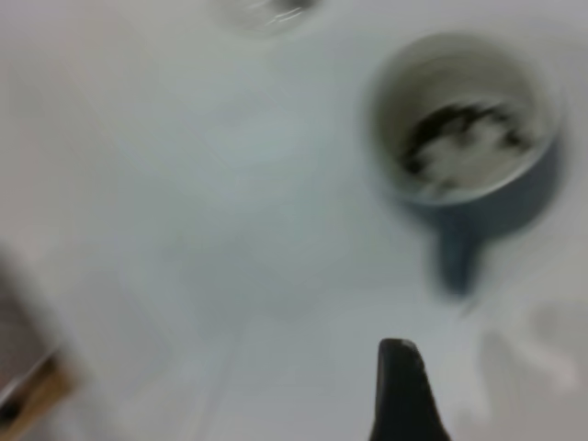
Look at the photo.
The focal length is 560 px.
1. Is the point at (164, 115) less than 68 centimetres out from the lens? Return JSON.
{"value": true}
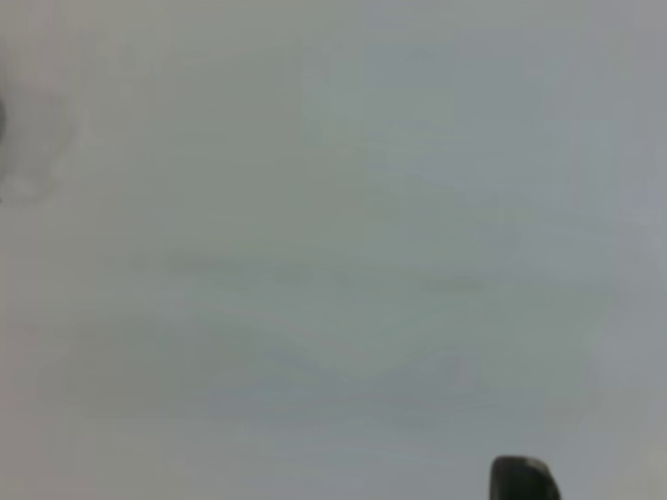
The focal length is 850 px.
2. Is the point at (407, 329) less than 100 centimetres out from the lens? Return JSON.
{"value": true}
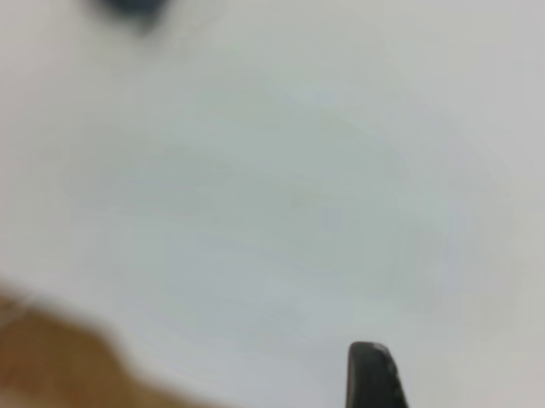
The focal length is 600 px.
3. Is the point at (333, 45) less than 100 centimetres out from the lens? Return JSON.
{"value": true}
